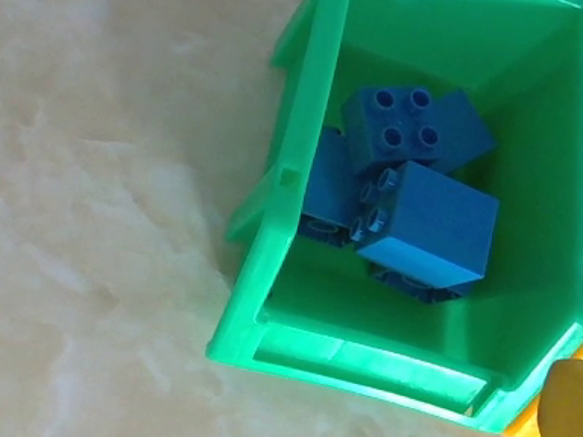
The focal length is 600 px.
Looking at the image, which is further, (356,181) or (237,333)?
(356,181)

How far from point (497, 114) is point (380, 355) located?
0.139 m

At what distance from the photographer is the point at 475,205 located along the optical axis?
0.740 ft

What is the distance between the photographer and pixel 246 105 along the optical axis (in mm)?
280

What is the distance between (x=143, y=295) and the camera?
244mm

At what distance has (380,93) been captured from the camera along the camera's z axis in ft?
0.776

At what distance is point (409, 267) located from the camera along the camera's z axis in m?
0.233

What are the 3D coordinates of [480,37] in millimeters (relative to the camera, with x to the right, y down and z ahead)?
(87, -84, 279)

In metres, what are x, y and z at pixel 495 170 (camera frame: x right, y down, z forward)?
(0.092, -0.022, 0.279)

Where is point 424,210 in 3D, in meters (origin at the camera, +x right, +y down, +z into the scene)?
(0.047, -0.003, 0.218)

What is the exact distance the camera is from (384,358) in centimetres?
22.5

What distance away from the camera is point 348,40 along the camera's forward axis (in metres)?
0.300

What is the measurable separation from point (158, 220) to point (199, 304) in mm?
39

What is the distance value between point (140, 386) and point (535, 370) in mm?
147

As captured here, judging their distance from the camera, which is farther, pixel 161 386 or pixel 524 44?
pixel 524 44

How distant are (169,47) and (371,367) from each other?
16.8 centimetres

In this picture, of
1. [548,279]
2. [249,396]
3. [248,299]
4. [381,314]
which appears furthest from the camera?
[381,314]

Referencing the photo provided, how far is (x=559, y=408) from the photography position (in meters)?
0.096

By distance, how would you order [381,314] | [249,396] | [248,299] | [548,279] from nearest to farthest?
[248,299] < [548,279] < [249,396] < [381,314]

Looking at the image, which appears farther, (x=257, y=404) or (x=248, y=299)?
(x=257, y=404)

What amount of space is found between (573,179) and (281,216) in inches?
4.59

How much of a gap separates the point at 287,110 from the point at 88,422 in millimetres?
147

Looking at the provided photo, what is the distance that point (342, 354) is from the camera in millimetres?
222
